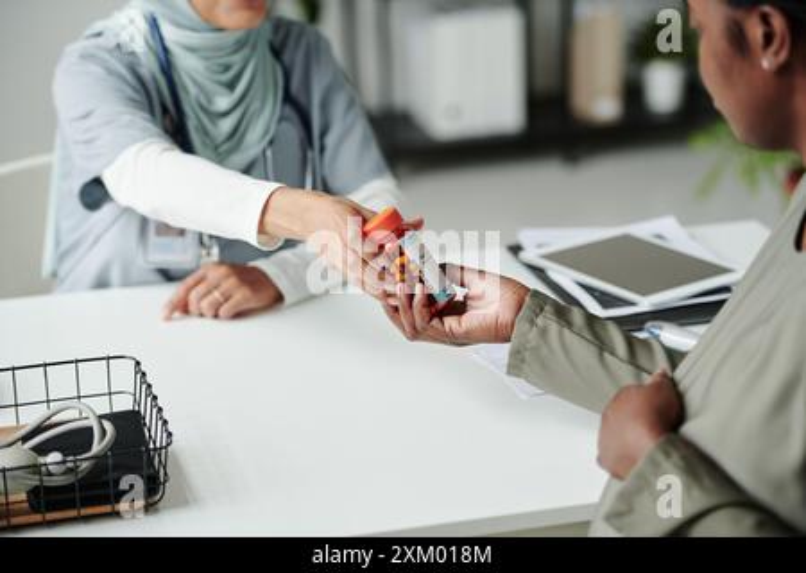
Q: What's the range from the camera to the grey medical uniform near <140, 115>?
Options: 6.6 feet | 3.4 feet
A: 6.6 feet
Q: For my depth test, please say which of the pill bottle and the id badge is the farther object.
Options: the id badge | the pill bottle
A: the id badge
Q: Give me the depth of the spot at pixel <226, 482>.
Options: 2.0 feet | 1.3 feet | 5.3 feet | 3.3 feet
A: 5.3 feet
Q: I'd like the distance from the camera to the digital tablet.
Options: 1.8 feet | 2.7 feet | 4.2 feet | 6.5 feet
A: 6.5 feet
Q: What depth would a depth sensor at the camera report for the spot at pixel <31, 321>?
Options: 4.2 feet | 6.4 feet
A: 6.4 feet
